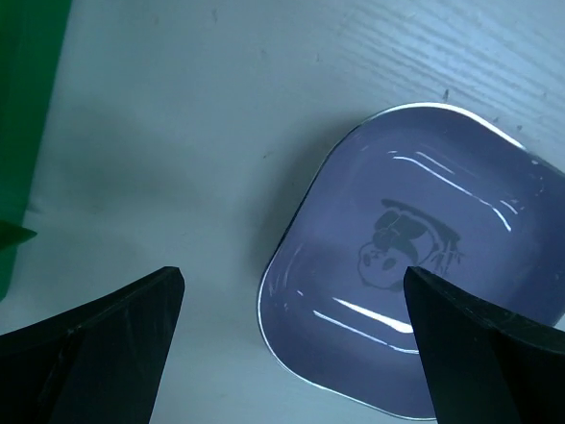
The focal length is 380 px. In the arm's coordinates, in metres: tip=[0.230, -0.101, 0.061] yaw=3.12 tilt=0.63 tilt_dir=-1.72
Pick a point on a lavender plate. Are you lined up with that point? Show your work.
Lavender plate: at (426, 187)
Spot straight below the gripper: (287, 243)
Error right in the image ≈ 0.072 m
Error up in the image ≈ 0.027 m
Image right, in the arm's axes = (cos(yaw), sin(yaw)) = (cos(3.12), sin(3.12)) = (-1.000, 0.022)
Image up, in the arm's axes = (-sin(yaw), cos(yaw)) = (-0.022, -1.000)
Move = error right × image right + error up × image up = 0.072 × (-1.000, 0.022) + 0.027 × (-0.022, -1.000) = (-0.073, -0.025) m
Goal = tip + move = (0.230, -0.101) + (-0.073, -0.025) = (0.157, -0.126) m
Length of the move = √((-0.073)² + (-0.025)²) = 0.077 m
Lined up (within 0.02 m)? 0.077 ≥ 0.02, so no
